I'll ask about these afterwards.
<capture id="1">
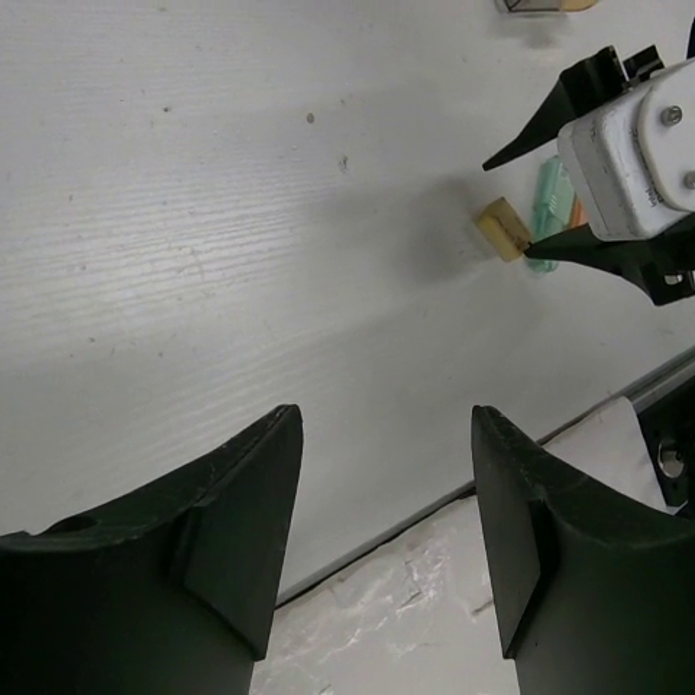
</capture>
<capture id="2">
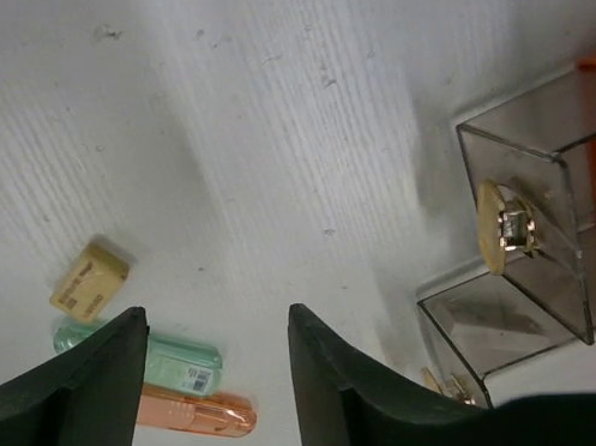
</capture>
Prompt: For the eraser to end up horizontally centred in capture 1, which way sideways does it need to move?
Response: left

